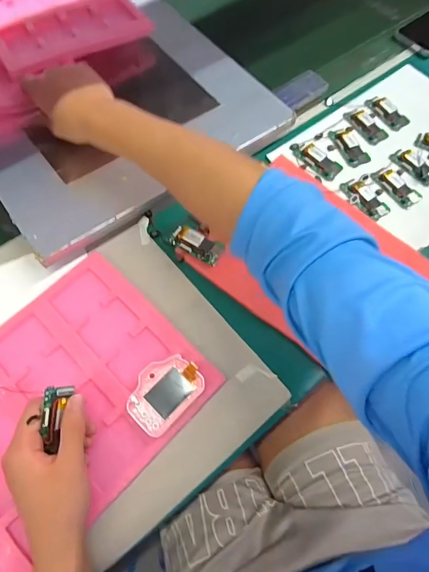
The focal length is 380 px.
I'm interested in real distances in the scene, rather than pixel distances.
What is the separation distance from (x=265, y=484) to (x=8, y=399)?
16.81 inches

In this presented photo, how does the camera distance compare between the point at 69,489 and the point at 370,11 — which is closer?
the point at 69,489

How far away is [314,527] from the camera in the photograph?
52.1 cm

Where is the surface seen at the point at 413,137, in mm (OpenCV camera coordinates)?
(311, -234, 633)

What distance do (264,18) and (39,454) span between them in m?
0.887

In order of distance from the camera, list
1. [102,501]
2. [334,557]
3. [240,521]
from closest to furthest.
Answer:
[102,501] < [334,557] < [240,521]

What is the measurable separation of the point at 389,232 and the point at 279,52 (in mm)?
429

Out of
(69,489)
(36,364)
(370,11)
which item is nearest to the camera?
(69,489)

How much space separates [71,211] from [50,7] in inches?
13.52

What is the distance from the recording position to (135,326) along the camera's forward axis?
447 millimetres

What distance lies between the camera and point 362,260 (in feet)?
1.033

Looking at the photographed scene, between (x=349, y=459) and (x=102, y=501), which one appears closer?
(x=102, y=501)

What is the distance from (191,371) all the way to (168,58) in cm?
47.7

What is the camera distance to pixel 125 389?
0.418 metres

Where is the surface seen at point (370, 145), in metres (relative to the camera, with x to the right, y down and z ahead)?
(0.239, -0.218, 0.616)

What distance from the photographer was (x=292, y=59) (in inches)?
28.02

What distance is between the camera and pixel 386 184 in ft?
1.920

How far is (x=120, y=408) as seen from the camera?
412 millimetres

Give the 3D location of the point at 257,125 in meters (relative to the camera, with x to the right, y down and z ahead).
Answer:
(0.058, -0.225, 0.540)

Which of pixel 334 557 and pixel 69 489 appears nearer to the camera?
pixel 69 489

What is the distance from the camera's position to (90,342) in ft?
1.421

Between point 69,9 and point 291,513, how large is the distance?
804 mm

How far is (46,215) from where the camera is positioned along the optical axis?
453 mm
